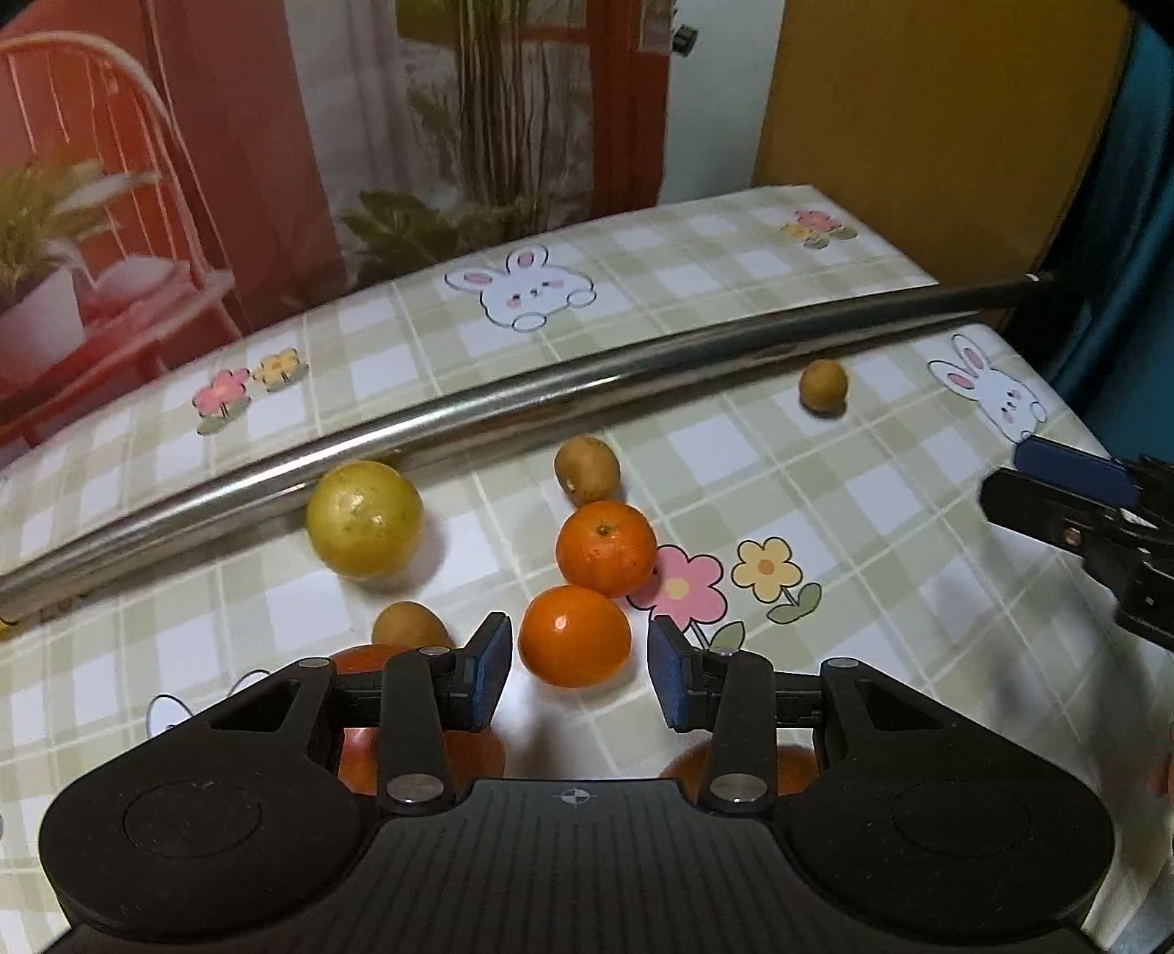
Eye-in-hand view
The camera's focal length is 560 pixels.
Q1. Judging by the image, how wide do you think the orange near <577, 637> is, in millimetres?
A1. 36

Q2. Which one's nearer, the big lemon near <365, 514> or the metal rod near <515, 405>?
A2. big lemon

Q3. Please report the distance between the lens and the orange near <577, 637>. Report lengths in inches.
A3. 6.6

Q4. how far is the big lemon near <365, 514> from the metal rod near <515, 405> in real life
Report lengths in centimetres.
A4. 7.9

